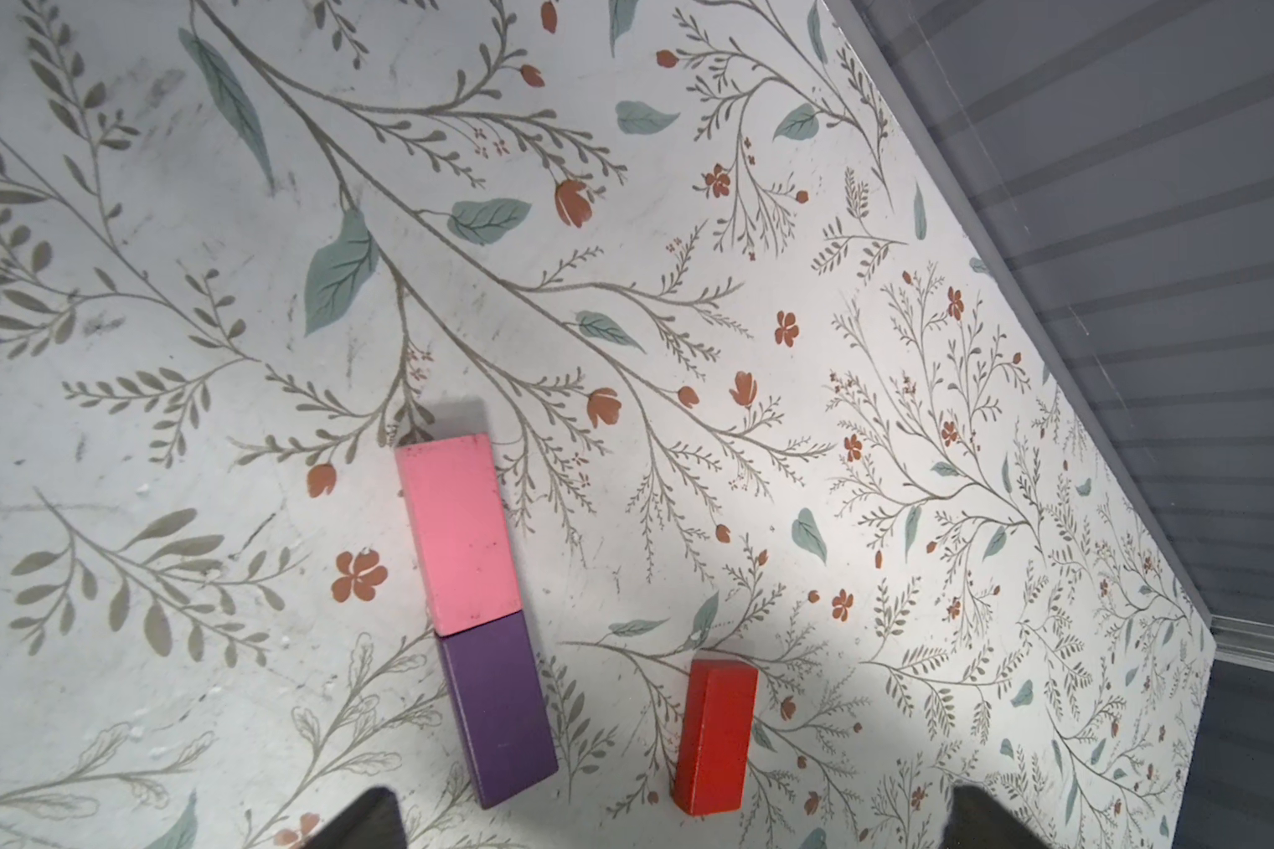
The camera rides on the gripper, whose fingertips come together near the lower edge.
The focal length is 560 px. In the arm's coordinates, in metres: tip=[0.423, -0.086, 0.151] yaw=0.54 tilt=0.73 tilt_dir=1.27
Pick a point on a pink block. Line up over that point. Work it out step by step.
Pink block: at (458, 531)
Going straight down, the gripper lands at: (481, 651)
Offset right in the picture: about -0.007 m
Offset up in the picture: about 0.039 m
Picture right, in the arm's axes = (cos(yaw), sin(yaw)) = (cos(0.54), sin(0.54)) = (0.858, 0.514)
Picture up, in the arm's axes = (-sin(yaw), cos(yaw)) = (-0.514, 0.858)
Move = offset right * picture right + offset up * picture up = -0.007 * (0.858, 0.514) + 0.039 * (-0.514, 0.858) = (-0.026, 0.030) m
Target = tip + move = (0.423, -0.086) + (-0.026, 0.030) = (0.397, -0.056) m
Length of the move = sqrt((-0.026)^2 + 0.030^2) = 0.040 m
Lined up to begin with (within 0.02 m)? 0.040 >= 0.02, so no
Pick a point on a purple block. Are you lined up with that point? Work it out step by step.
Purple block: at (496, 707)
Going straight down, the gripper lands at: (481, 651)
Offset right in the picture: about 0.005 m
Offset up in the picture: about -0.018 m
Picture right, in the arm's axes = (cos(yaw), sin(yaw)) = (cos(0.54), sin(0.54)) = (0.858, 0.514)
Picture up, in the arm's axes = (-sin(yaw), cos(yaw)) = (-0.514, 0.858)
Move = offset right * picture right + offset up * picture up = 0.005 * (0.858, 0.514) + (-0.018) * (-0.514, 0.858) = (0.014, -0.013) m
Target = tip + move = (0.423, -0.086) + (0.014, -0.013) = (0.437, -0.099) m
Length of the move = sqrt(0.014^2 + (-0.013)^2) = 0.019 m
Lined up (within 0.02 m)? 0.019 < 0.02, so yes
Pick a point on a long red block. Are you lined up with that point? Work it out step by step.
Long red block: at (714, 736)
Going straight down, the gripper lands at: (481, 651)
Offset right in the picture: about 0.099 m
Offset up in the picture: about -0.049 m
Picture right, in the arm's axes = (cos(yaw), sin(yaw)) = (cos(0.54), sin(0.54)) = (0.858, 0.514)
Picture up, in the arm's axes = (-sin(yaw), cos(yaw)) = (-0.514, 0.858)
Move = offset right * picture right + offset up * picture up = 0.099 * (0.858, 0.514) + (-0.049) * (-0.514, 0.858) = (0.110, 0.009) m
Target = tip + move = (0.423, -0.086) + (0.110, 0.009) = (0.533, -0.077) m
Length of the move = sqrt(0.110^2 + 0.009^2) = 0.110 m
Lined up (within 0.02 m)? 0.110 >= 0.02, so no
